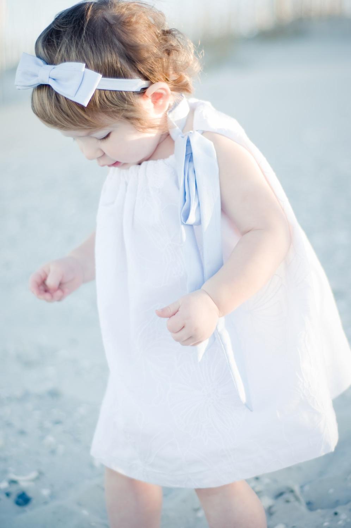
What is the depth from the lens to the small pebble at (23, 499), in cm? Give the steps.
Edges: (14, 499), (31, 499)
Physical span across the line of sight: about 2.3 cm
Apparent span = 31 - 14 = 17 px
Focal length: about 1510 px
Distance from the camera = focal length * physical span / apparent span = 1510 * 2.3 / 17 = 204.3 cm
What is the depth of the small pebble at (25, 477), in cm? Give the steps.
Edges: (8, 478), (38, 475)
Physical span across the line of sight: about 4.1 cm
Apparent span = sqrt((38 - 8)^2 + (478 - 475)^2) = 30 px
Distance from the camera = focal length * physical span / apparent span = 1510 * 4.1 / 30 = 206.4 cm
